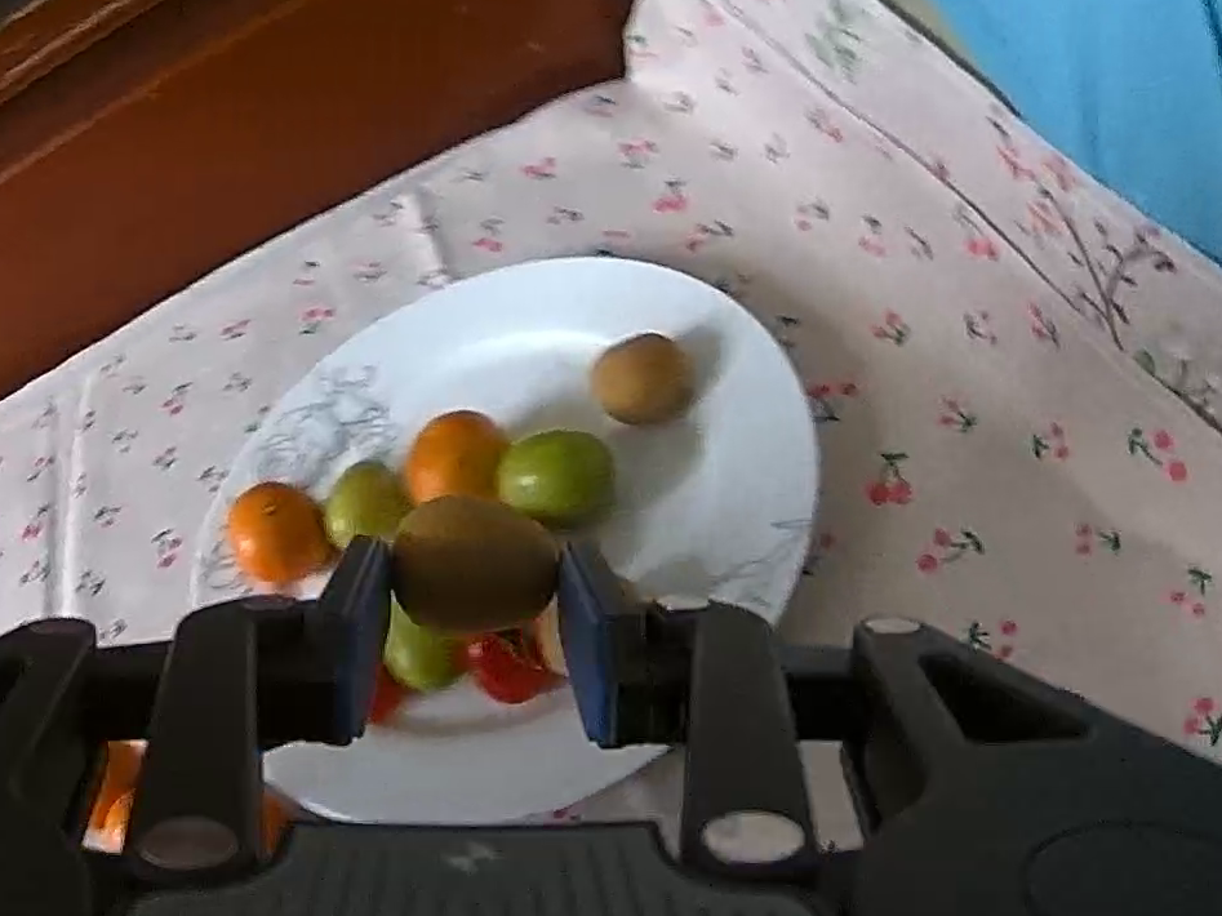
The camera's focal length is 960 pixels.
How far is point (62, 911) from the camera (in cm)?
4.7
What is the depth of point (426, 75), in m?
0.429
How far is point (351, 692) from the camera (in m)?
0.095
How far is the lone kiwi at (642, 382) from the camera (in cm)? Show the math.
Physical size ≈ 3.2 cm
Endpoints: (596, 399), (693, 364)
Size in the image = √((693 − 596)² + (399 − 364)²) = 103 px
Depth = focal length × physical size / size in the image = 960 × 3.2 / 103 = 29.8 cm
